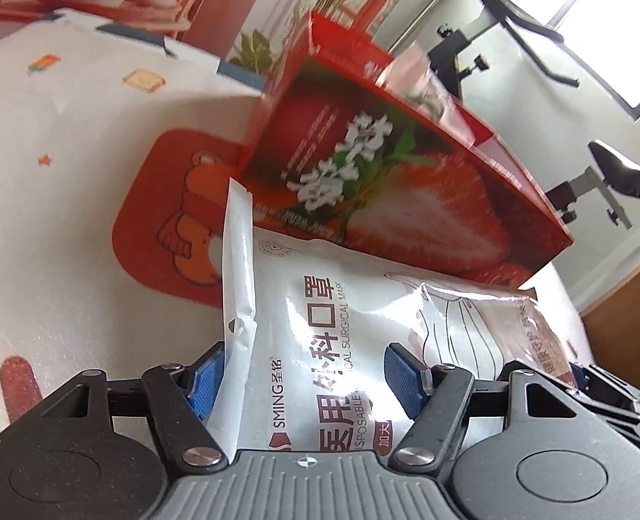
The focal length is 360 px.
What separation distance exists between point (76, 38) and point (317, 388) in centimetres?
45.9

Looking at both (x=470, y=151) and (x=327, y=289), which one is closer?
(x=327, y=289)

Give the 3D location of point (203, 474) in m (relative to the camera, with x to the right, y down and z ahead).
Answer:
(-0.021, 0.039, 0.055)

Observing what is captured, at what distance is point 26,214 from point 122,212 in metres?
0.065

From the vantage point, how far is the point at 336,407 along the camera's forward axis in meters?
0.137

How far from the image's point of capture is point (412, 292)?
0.204 meters

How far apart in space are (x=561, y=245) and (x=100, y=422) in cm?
37.8

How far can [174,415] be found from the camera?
72 mm

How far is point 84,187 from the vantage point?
197 mm

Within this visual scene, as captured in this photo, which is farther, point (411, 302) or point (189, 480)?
point (411, 302)

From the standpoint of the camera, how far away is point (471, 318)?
0.694 ft

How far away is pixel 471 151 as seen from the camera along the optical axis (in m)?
0.235

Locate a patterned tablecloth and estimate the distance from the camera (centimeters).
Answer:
[49,207], 17.4 centimeters

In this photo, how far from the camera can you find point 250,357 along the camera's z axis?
13.9 centimetres

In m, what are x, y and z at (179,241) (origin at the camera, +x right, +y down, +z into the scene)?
(-0.089, -0.012, 0.217)

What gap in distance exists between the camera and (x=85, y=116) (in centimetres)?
23.5

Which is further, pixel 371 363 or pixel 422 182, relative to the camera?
pixel 422 182

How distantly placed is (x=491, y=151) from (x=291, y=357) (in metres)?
0.428
